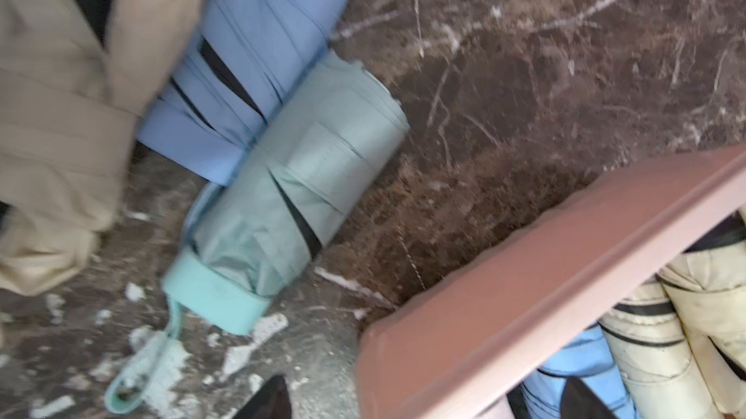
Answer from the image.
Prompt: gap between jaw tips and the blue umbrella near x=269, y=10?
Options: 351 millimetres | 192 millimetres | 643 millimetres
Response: 192 millimetres

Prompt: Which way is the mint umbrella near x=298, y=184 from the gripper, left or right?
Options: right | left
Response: left

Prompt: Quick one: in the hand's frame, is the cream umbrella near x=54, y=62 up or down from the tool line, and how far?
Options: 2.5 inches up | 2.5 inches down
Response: 2.5 inches up

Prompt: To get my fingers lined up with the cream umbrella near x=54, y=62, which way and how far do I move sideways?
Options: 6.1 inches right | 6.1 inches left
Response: 6.1 inches left

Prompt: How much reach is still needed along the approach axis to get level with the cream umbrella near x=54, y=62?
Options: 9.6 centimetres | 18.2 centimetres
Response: 9.6 centimetres

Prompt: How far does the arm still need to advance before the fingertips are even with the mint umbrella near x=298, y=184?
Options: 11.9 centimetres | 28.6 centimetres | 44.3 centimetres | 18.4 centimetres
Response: 11.9 centimetres

